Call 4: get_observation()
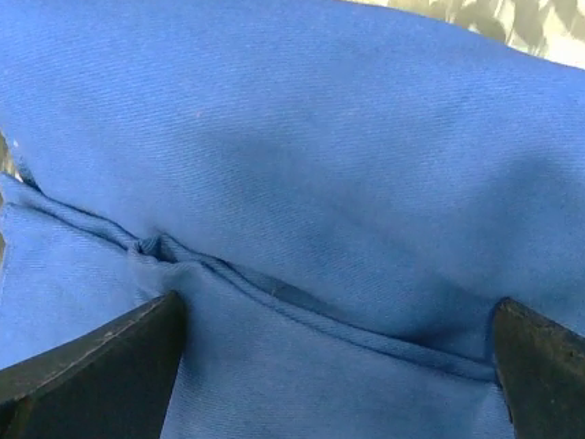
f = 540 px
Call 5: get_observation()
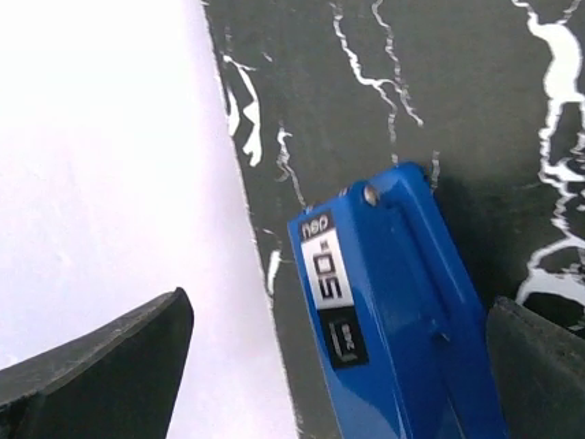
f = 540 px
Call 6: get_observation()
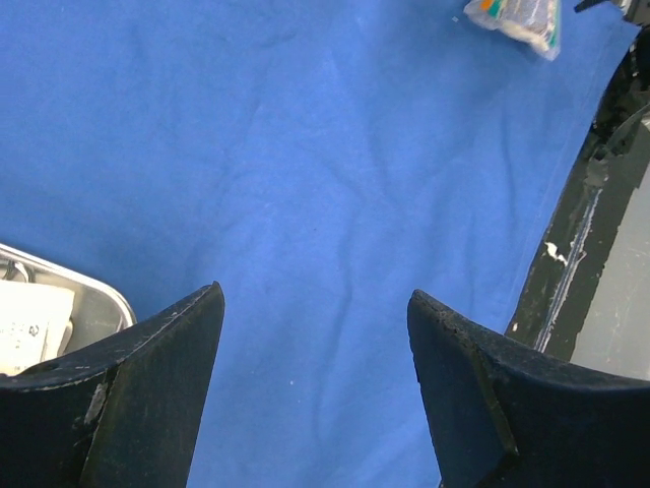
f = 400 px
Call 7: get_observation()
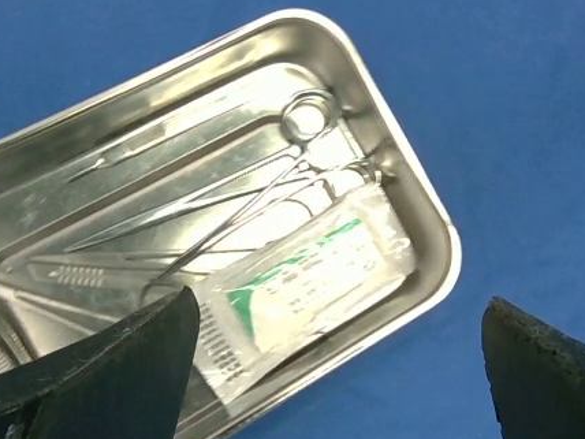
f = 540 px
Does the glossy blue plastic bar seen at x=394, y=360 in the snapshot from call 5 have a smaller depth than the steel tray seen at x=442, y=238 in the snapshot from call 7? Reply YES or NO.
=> YES
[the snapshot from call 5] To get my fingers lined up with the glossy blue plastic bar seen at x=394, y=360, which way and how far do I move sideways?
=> right by 1.5 cm
